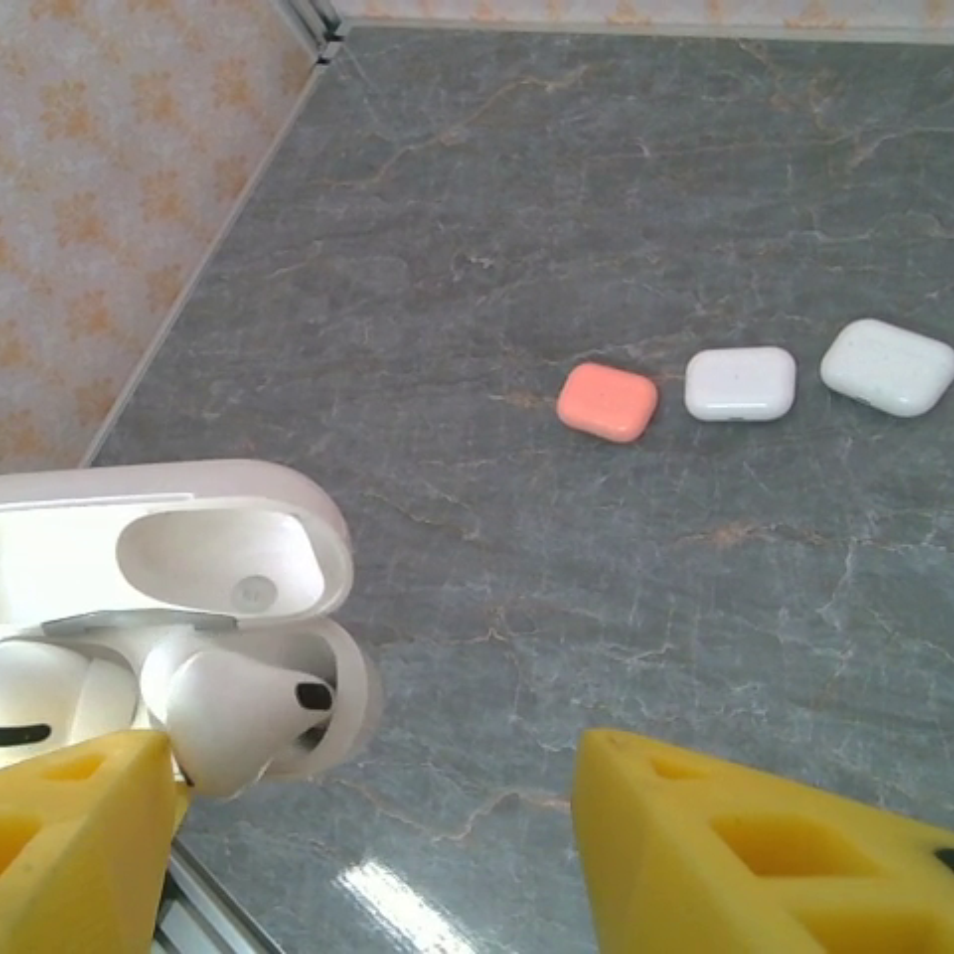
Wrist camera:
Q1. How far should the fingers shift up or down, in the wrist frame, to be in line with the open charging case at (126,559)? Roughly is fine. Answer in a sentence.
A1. To bring the jaws onto the open charging case at (126,559) vertically in the wrist view, the gripper should travel 2 centimeters up.

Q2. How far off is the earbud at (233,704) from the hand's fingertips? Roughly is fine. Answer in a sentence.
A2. The distance from the fingertips to the earbud at (233,704) is 2 centimeters.

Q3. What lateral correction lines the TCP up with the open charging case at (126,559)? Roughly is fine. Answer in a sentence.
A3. Laterally, the open charging case at (126,559) lies away from the gripper tips by 3 centimeters to the left.

